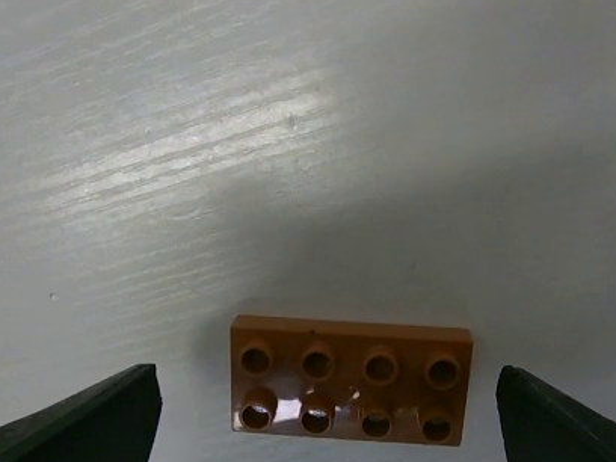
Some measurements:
Prompt: How wide is the brown lego, so I know how far to open the claw in millimetres? Answer in a sentence.
Response: The brown lego is approximately 33 mm in width.

Prompt: What size is the brown lego along its longest edge in millimetres? Answer in a sentence.
Response: The estimated length of the brown lego is 63 mm.

